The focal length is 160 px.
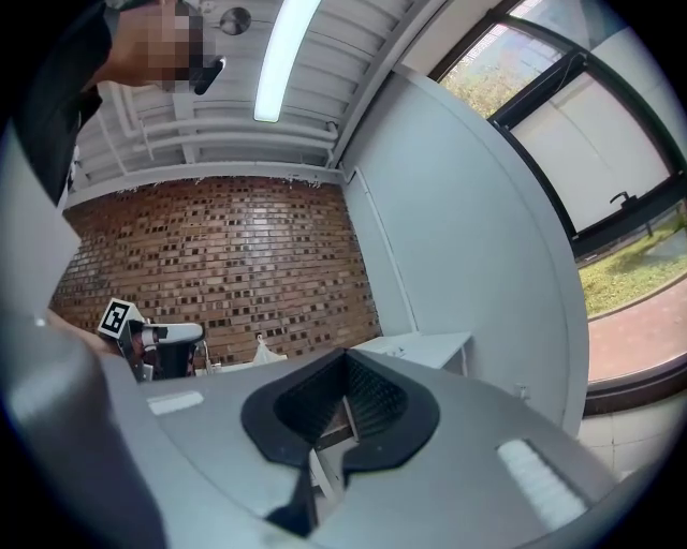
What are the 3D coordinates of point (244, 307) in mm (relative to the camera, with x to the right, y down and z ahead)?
(-729, 277, 1017)

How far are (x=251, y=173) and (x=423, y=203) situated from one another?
5.340ft

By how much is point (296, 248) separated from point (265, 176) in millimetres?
892

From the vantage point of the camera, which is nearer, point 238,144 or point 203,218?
point 203,218

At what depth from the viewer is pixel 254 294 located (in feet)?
3.543

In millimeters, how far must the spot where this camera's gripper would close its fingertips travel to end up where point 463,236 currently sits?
915

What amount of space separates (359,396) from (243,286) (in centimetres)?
123.9

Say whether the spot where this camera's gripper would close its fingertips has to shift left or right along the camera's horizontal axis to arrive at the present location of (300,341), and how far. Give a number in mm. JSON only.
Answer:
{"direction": "left", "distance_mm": 341}

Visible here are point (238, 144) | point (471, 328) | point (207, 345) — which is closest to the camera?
point (471, 328)

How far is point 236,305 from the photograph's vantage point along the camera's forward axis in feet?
3.276

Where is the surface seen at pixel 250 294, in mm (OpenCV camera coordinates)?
(-701, 191, 1065)

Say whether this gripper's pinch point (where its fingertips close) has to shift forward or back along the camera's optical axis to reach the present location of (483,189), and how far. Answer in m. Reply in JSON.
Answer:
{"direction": "forward", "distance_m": 0.501}

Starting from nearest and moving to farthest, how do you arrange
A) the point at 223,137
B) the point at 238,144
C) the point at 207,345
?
the point at 207,345 → the point at 223,137 → the point at 238,144

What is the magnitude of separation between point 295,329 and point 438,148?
153.7 centimetres

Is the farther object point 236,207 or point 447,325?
point 236,207

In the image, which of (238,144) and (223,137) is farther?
(238,144)

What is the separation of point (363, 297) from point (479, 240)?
40.23 inches

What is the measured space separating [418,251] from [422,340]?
56.8cm

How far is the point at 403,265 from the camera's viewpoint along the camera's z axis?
45.31 inches

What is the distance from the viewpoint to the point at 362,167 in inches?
57.09

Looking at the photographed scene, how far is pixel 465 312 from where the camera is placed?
0.757m

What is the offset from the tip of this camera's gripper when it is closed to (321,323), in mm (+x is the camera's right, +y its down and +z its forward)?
(-196, 379, 1113)

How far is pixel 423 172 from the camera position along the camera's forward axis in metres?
0.893

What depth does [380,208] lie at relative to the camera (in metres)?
1.302

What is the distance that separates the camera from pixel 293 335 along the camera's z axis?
1.103 metres

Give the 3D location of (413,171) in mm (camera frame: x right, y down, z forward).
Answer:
(447, -656, 957)

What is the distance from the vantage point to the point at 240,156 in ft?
4.783
